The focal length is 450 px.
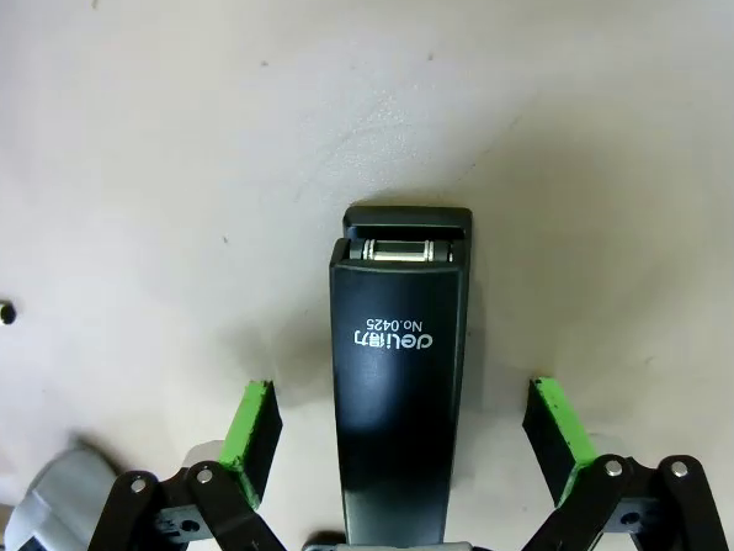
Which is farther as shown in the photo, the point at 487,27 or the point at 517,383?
the point at 517,383

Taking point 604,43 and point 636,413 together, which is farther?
point 636,413

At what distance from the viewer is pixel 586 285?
0.115 metres

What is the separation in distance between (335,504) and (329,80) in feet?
0.560

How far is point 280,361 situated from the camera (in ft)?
0.485

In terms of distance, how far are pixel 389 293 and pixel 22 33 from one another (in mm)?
153

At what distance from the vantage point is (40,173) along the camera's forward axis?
0.131 meters

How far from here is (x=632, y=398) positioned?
130 mm

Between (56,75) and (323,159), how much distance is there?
9.8 centimetres

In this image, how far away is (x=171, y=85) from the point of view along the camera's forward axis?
0.110 metres

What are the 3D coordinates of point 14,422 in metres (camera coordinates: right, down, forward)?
(-0.243, 0.100, 0.229)

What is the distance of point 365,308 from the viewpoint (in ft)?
0.301

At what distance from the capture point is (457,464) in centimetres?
15.7

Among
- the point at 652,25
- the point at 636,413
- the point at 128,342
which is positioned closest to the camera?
the point at 652,25

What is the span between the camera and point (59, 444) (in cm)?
22.1

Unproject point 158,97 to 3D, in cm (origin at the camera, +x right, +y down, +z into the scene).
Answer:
(-5.9, -5.0, 11.2)

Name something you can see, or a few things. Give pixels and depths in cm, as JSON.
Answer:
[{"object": "black stapler", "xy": [398, 380], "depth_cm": 9.5}]

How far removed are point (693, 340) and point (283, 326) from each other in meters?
0.133
